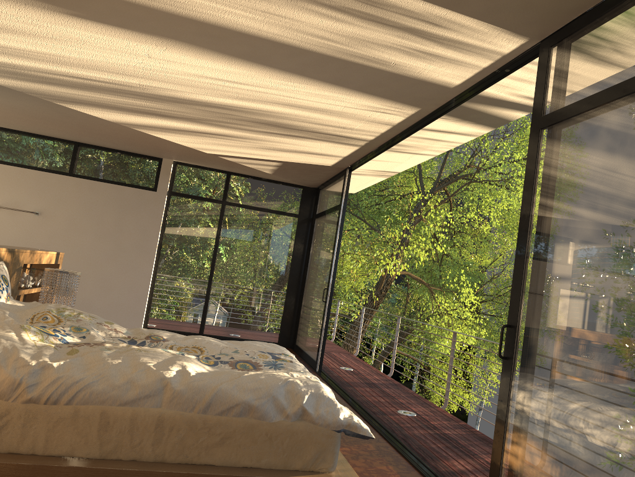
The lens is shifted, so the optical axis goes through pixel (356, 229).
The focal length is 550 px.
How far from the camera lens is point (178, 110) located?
420cm

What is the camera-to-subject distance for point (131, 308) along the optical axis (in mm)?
7654

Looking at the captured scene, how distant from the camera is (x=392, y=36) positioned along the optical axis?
281cm

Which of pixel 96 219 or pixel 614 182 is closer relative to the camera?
pixel 614 182

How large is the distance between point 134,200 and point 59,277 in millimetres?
3655

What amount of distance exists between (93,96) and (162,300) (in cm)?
459

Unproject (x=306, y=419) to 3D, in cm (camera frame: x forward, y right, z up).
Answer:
(237, -22, -82)

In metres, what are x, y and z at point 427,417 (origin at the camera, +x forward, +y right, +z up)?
(4.95, 0.65, -1.68)

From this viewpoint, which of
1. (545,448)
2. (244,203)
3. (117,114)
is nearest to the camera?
(545,448)

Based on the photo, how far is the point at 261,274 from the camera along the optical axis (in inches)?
326

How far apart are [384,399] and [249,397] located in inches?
133

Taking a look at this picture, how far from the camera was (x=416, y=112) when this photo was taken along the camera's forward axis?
13.9 ft

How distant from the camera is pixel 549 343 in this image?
2398mm

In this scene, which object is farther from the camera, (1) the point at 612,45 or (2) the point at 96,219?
(2) the point at 96,219

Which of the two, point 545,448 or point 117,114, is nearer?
point 545,448

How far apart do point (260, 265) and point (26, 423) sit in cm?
622

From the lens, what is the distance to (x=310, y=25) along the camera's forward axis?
2676mm

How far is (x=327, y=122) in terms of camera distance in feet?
14.9

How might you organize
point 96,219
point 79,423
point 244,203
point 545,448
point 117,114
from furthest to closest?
1. point 244,203
2. point 96,219
3. point 117,114
4. point 545,448
5. point 79,423

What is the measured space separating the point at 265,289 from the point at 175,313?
52.3 inches

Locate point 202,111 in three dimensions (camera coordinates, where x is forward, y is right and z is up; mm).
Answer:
(4217, -1179, 913)

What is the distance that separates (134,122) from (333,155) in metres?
2.15

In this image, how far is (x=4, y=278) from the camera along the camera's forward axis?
10.6ft
